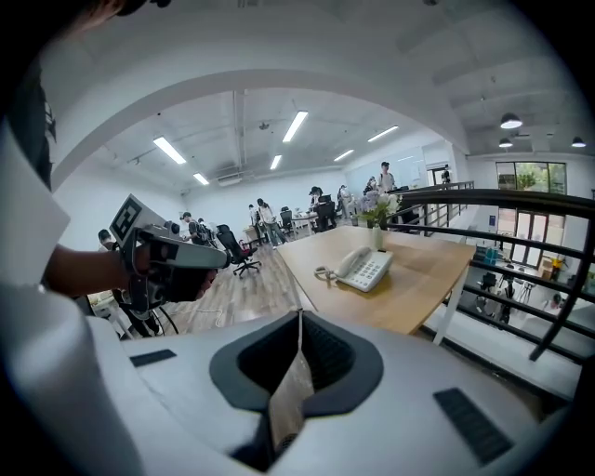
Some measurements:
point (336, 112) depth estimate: 284 cm.
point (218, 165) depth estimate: 434 cm.
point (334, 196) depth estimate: 592 cm.
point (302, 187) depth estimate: 572 cm.
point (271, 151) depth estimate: 446 cm.
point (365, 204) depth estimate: 63 cm.
